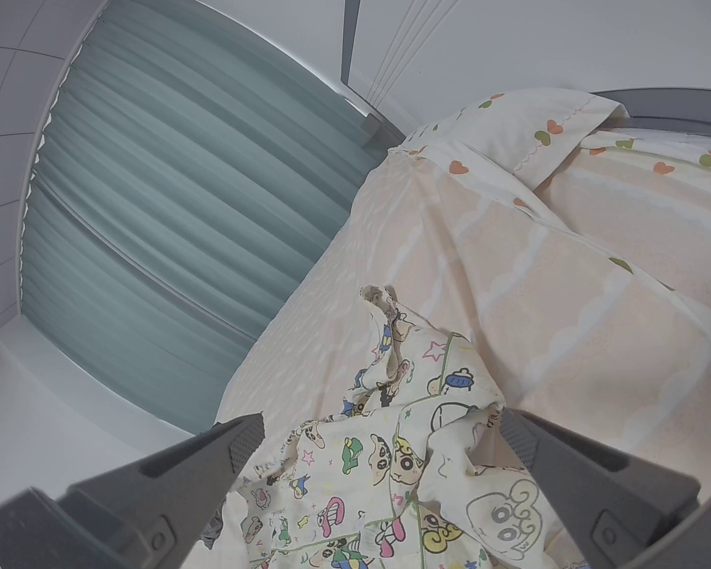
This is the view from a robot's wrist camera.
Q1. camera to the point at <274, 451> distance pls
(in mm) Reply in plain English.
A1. The estimated depth of the point at <274, 451> from the camera is 416 mm.

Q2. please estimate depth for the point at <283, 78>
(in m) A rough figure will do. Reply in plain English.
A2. Seen from the camera, the point at <283, 78> lies at a depth of 1.22 m.

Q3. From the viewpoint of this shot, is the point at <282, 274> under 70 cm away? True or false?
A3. false

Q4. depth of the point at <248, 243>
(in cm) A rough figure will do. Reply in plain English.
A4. The point at <248, 243> lies at roughly 159 cm from the camera.

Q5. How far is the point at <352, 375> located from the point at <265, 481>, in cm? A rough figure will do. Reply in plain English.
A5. Between the point at <352, 375> and the point at <265, 481>, the distance is 27 cm.

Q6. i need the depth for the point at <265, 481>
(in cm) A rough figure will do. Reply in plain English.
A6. The range from the camera to the point at <265, 481> is 37 cm.

